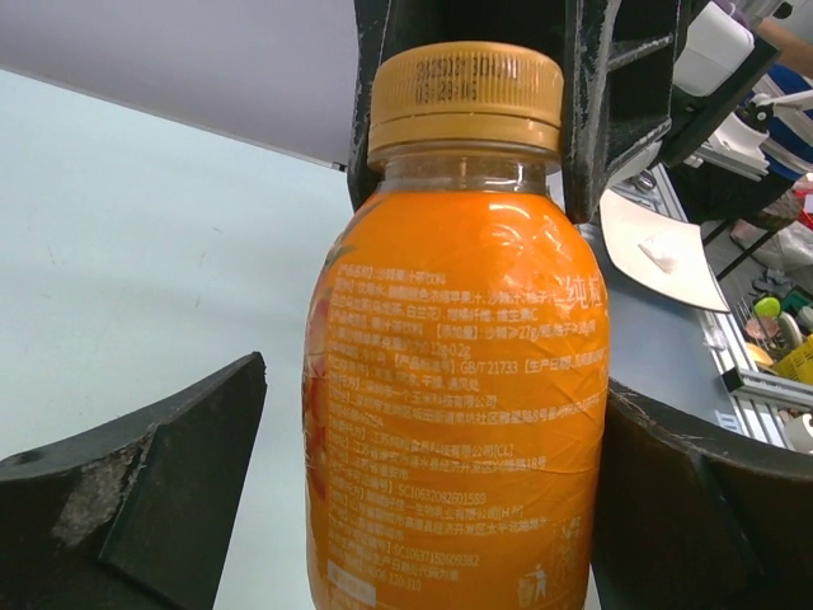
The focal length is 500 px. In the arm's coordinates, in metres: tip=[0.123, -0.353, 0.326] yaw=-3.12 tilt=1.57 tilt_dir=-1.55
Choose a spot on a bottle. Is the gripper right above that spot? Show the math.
Bottle: pixel (455, 375)
Going straight down, the gripper lands at: (404, 367)
Error right in the picture ≈ -0.011 m, ignoring height (the point only appears right of the landing spot because of the viewpoint)
Error up in the picture ≈ -0.041 m
Picture right, in the arm's axes = (cos(yaw), sin(yaw)) = (cos(-3.12), sin(-3.12)) = (-1.000, -0.022)
Picture up, in the arm's axes = (-sin(yaw), cos(yaw)) = (0.022, -1.000)
Move = error right × picture right + error up × picture up = -0.011 × (-1.000, -0.022) + (-0.041) × (0.022, -1.000) = (0.010, 0.041) m
New position = tip + move = (0.123, -0.353) + (0.010, 0.041) = (0.133, -0.312) m
Distance to move = √(0.010² + 0.041²) = 0.042 m
Lined up (within 0.02 m)? 0.042 ≥ 0.02, so no
